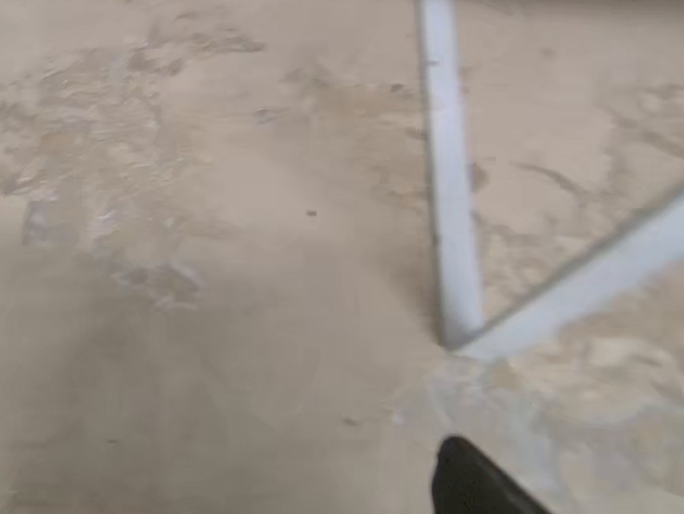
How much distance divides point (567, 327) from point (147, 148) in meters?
0.150

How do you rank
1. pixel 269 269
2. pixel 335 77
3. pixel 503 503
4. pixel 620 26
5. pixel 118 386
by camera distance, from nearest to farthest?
pixel 503 503, pixel 118 386, pixel 269 269, pixel 335 77, pixel 620 26

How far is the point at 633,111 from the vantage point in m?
0.235

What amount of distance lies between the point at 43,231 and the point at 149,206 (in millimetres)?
41

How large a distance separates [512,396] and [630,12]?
0.160 metres

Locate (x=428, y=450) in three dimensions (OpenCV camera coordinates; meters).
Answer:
(0.021, 0.050, 0.180)

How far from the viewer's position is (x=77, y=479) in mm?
157

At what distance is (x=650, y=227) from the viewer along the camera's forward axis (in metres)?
0.111

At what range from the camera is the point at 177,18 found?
22.3cm

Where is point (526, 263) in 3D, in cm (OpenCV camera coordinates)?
(5.6, 0.0, 20.6)

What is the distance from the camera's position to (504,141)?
22.2 cm

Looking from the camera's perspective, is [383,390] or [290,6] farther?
[290,6]

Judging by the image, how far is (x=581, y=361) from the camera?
197 millimetres

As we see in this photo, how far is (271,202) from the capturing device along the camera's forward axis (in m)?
0.198

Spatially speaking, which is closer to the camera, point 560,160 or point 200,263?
point 200,263

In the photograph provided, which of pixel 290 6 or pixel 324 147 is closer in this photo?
pixel 324 147

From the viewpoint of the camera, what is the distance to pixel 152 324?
0.176m

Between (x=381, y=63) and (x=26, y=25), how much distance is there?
16.0 centimetres

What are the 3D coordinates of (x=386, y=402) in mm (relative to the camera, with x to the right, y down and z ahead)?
(10, 39, 182)

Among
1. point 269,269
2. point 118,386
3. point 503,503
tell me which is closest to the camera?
point 503,503

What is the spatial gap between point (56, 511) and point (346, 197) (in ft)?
0.436

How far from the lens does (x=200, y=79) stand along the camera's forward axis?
0.213 m

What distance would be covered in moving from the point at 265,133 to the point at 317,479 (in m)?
0.111
